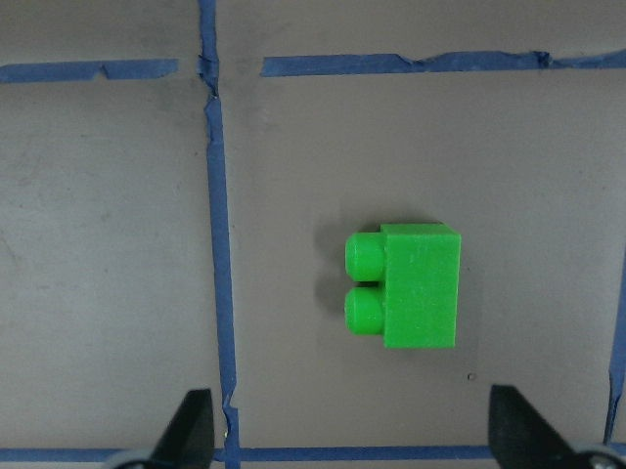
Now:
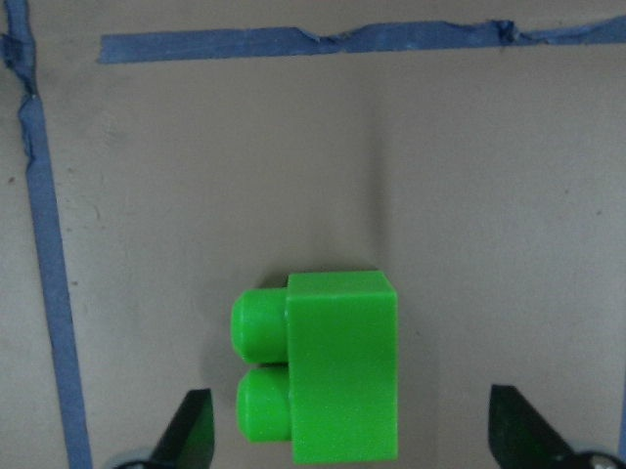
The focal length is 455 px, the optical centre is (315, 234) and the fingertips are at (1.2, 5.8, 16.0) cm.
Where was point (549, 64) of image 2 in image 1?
[572, 83]
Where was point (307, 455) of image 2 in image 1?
[394, 342]
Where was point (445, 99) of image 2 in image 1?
[498, 106]
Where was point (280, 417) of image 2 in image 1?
[377, 318]
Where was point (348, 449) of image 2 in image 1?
[422, 340]
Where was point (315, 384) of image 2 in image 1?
[402, 296]
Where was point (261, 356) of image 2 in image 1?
[366, 276]
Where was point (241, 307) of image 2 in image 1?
[354, 243]
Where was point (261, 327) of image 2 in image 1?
[368, 258]
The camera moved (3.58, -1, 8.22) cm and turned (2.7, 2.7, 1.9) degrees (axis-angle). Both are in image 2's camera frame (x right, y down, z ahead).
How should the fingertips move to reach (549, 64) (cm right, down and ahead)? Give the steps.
Same point in image 1: (572, 83)
Lens distortion: small
With the camera's turn undone = (572, 83) rotated by (-2.7, -2.7, -1.9) degrees = (536, 102)
Parallax in y = 102 − 64 = 38 px
Pixels from centre = 102 − 234 = -132 px
Depth = (focal length × move down − pixels from centre × move ahead) / parallax = (455 × (-1) − (-132) × 8.22) / 38 = (-455 − (-1085.04)) / 38 = 630.04 / 38 = 16.6 cm
Right of the camera = (x − centre x) × depth / focal length = (549 − 315) × 16.6 / 455 = 8.5 cm
Down from the camera = (y − centre y) × depth / focal length = (64 − 234) × 16.6 / 455 = -6.2 cm
From the fingertips = (right, down, depth) − fingertips = (8.5, -6.2, 16.6) − (1.2, 5.8, 16.0) = (7.3, -12.0, 0.6) cm
Between the fingers? no
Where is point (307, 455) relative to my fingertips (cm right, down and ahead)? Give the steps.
Same point in image 1: (394, 342)
Lens distortion: small
With the camera's turn undone = (394, 342) rotated by (-2.7, -2.7, -1.9) degrees = (377, 362)
Parallax in y = 362 − 455 = -93 px
Pixels from centre = 362 − 234 = 128 px
Depth = (focal length × move down − pixels from centre × move ahead) / parallax = (455 × (-1) − 128 × 8.22) / (-93) = (-455 − 1052.16) / (-93) = -1507.16 / (-93) = 16.2 cm
Right of the camera = (x − centre x) × depth / focal length = (307 − 315) × 16.2 / 455 = -0.3 cm
Down from the camera = (y − centre y) × depth / focal length = (455 − 234) × 16.2 / 455 = 7.9 cm
From the fingertips = (right, down, depth) − fingertips = (-0.3, 7.9, 16.2) − (1.2, 5.8, 16.0) = (-1.5, 2.1, 0.2) cm
Between the fingers? no
